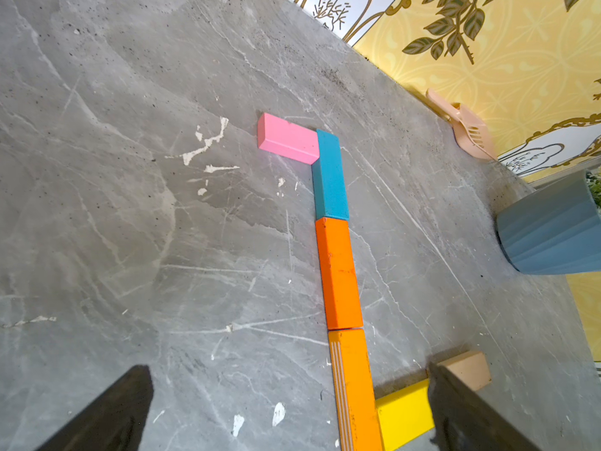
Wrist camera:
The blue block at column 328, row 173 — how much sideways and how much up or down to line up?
The alignment correction needed for the blue block at column 328, row 173 in the tool frame is 43 mm to the right and 2 mm up.
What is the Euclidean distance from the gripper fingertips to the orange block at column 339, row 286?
Straight-line range from the fingertips to the orange block at column 339, row 286: 151 mm.
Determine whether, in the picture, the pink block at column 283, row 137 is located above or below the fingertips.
The pink block at column 283, row 137 appears above the fingertips in the picture.
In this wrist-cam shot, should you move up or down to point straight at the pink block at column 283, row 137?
To aim directly at the pink block at column 283, row 137, the end effector must shift, in its own camera frame, up.
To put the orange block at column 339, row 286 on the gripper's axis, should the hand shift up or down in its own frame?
For pointing at the orange block at column 339, row 286, the required vertical shift in the gripper's frame is down.
